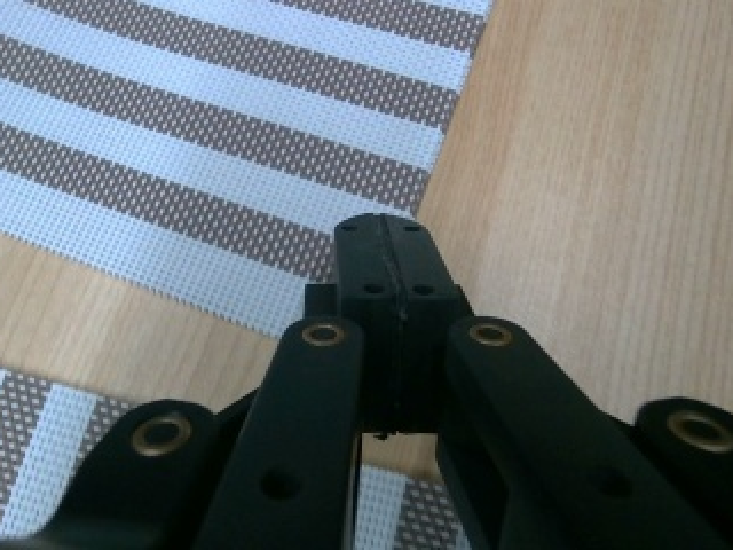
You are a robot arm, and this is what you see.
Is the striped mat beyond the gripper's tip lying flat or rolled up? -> It is lying flat on the wooden surface.
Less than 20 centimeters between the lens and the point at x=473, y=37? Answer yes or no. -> Yes.
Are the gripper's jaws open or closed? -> They are closed.
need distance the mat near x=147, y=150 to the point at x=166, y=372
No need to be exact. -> 6 centimeters.
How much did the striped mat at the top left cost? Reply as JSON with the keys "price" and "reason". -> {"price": null, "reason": "The photo doesn't show what the mat cost."}
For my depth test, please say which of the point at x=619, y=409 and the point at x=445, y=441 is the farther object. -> The point at x=619, y=409.
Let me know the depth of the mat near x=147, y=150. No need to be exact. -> 12 centimeters.
